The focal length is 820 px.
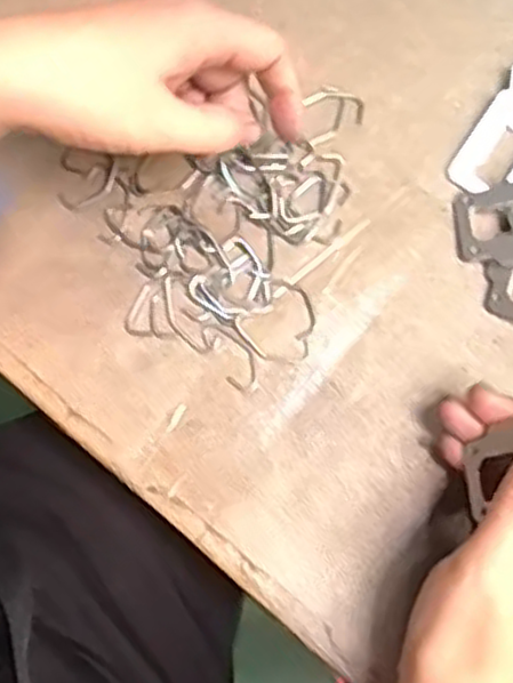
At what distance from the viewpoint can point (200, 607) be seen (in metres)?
0.45

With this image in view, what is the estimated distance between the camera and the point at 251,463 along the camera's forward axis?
368 mm

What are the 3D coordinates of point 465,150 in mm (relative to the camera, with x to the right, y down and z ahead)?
(101, -92, 389)

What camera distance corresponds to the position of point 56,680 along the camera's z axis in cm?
35.4

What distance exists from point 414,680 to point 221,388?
0.14 m

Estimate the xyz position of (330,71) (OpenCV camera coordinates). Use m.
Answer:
(0.037, -0.136, 0.403)

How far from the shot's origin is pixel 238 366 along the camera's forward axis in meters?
0.37

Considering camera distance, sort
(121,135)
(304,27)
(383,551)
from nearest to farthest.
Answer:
(121,135), (383,551), (304,27)

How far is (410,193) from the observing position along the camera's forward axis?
0.39m

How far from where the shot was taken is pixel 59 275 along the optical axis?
375mm

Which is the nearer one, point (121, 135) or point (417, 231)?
point (121, 135)

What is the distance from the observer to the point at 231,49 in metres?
0.31

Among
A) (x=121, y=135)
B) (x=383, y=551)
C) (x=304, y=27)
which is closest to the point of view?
(x=121, y=135)

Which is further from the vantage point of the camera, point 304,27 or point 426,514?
point 304,27

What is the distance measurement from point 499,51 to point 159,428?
0.25 metres

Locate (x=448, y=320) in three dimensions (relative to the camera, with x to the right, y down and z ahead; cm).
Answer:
(8.9, -1.0, 38.0)

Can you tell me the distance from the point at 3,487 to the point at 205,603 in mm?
125

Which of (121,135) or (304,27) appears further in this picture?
(304,27)

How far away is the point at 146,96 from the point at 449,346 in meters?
0.18

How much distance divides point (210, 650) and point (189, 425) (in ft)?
0.48

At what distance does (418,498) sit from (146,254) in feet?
0.54

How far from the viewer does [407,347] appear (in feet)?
1.24

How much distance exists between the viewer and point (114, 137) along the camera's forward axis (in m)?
0.30
